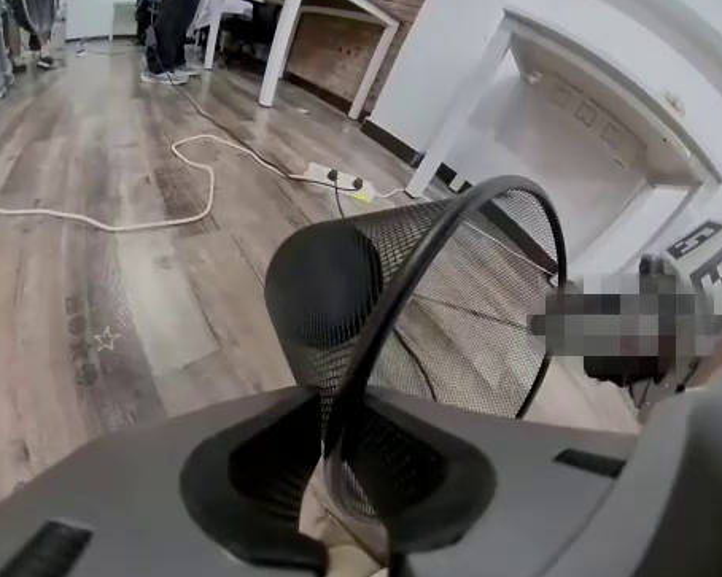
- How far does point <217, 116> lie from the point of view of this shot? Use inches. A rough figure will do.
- 29 in or so.
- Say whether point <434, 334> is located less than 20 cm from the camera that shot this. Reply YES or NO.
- NO
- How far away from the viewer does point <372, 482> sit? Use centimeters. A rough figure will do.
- Looks like 9 cm.
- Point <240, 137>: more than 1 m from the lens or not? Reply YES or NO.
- NO
